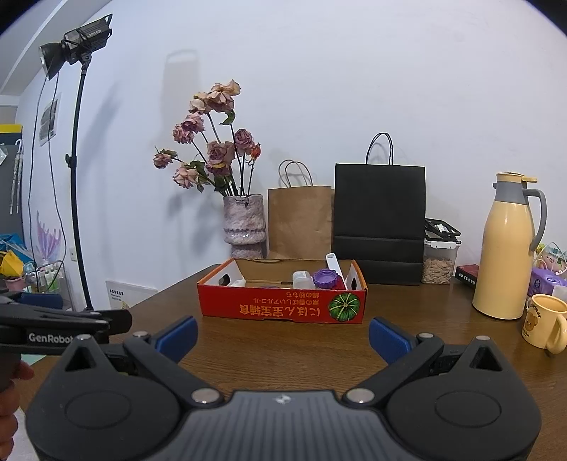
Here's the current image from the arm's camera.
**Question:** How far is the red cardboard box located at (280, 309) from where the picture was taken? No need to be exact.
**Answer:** 19 inches

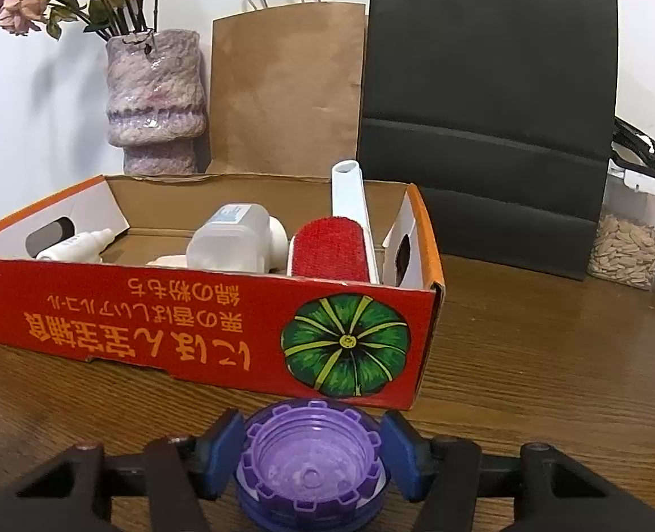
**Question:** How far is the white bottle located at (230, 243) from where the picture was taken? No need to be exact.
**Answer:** 9 inches

